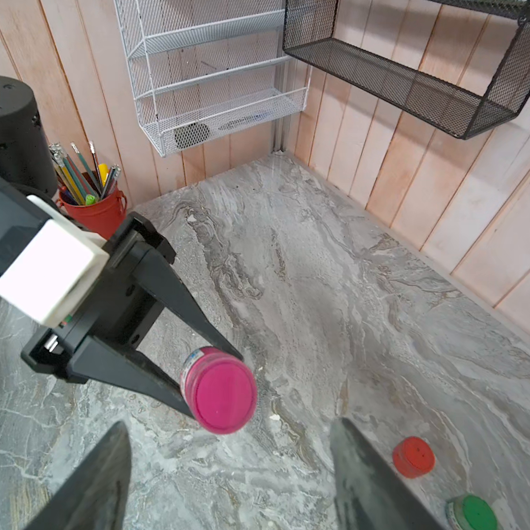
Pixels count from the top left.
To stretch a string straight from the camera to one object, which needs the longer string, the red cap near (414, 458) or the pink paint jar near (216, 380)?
the red cap
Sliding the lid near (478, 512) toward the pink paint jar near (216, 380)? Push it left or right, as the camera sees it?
left
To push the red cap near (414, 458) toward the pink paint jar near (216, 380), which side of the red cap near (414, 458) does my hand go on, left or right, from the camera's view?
right
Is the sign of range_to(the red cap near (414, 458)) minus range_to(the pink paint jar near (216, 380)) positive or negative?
positive
